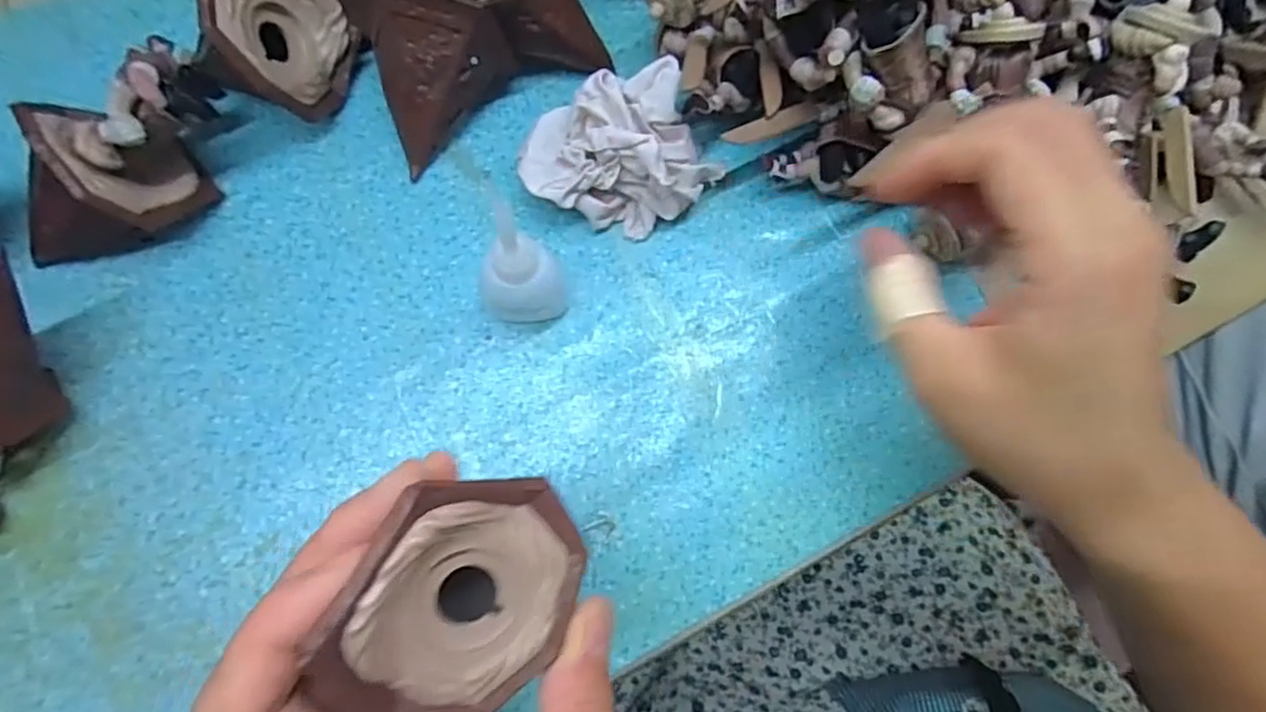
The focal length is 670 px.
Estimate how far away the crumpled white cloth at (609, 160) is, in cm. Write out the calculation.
Edges: (525, 188), (677, 61)
True size: about 8.3 cm
Apparent size = sqrt((677 - 525)^2 + (188 - 61)^2) = 198 px
Depth = focal length * true size / apparent size = 670 * 8.3 / 198 = 28.1 cm
